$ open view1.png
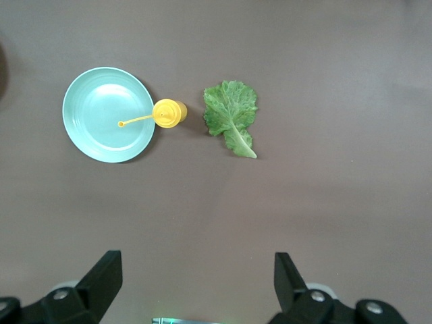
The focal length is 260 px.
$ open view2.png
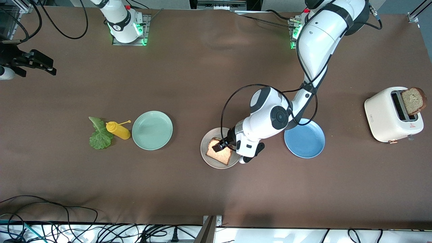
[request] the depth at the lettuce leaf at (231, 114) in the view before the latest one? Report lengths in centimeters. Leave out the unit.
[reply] 54.5
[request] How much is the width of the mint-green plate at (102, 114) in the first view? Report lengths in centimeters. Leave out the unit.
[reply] 17.4
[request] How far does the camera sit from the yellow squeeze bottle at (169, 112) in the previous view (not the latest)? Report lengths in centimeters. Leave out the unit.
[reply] 42.0
